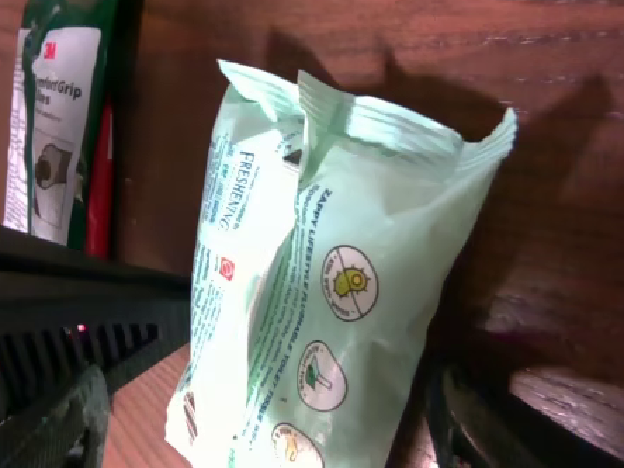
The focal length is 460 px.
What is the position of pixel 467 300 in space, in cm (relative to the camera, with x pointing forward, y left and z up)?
(9.7, -3.1, -1.3)

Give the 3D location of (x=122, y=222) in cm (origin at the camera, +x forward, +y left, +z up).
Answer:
(18.8, 8.1, 0.5)

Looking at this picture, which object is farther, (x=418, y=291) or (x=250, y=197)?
(x=250, y=197)

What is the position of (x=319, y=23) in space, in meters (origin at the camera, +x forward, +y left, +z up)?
(0.119, -0.002, 0.055)

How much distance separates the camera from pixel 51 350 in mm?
122

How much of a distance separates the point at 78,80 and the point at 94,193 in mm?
47

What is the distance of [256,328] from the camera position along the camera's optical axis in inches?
3.77

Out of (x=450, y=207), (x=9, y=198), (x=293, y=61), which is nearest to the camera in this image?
(x=450, y=207)

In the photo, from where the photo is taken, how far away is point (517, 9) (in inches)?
3.52

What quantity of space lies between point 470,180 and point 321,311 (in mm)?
35

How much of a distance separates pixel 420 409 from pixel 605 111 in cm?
6.8

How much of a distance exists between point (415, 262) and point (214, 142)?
6.5 cm

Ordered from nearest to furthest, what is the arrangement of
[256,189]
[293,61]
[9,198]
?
[256,189] < [293,61] < [9,198]

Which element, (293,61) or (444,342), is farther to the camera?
(293,61)

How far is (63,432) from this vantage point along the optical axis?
68 mm

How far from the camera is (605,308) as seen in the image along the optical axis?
8.2 centimetres

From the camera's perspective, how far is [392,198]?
0.083 meters

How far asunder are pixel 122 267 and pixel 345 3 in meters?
0.100

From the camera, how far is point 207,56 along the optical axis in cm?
14.9

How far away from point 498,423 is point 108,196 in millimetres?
171

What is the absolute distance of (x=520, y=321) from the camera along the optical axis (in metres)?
0.090

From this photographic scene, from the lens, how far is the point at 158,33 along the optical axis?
6.62 inches

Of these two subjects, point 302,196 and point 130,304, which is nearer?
point 302,196
